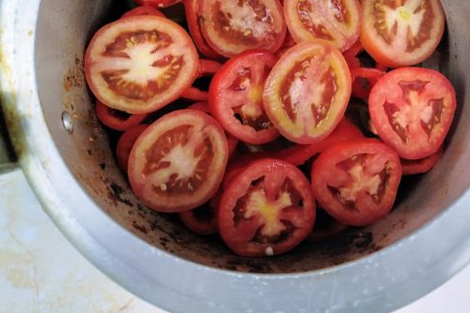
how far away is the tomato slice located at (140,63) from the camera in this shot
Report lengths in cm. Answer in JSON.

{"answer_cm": 56.3}

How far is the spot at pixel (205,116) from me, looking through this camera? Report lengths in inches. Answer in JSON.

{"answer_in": 22.1}

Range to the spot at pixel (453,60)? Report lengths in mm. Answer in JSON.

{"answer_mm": 597}

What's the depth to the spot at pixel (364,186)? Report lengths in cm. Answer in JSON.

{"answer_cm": 55.9}

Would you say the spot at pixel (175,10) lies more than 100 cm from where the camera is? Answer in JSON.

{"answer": false}

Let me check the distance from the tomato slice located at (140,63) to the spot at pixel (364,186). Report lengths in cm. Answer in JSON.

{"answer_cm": 13.6}

